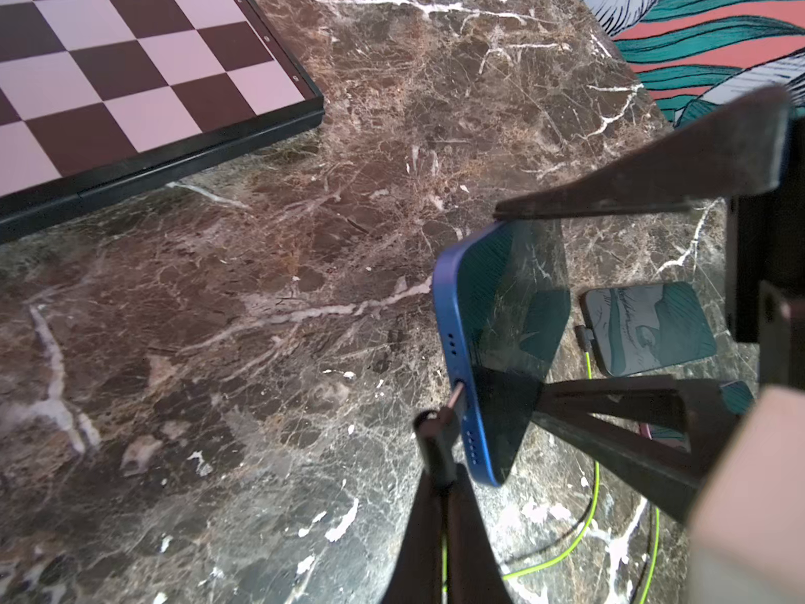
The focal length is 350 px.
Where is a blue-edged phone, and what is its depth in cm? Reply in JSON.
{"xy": [502, 303], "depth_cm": 11.2}
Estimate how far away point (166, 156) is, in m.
0.189
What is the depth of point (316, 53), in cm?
27.7
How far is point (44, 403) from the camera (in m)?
0.155
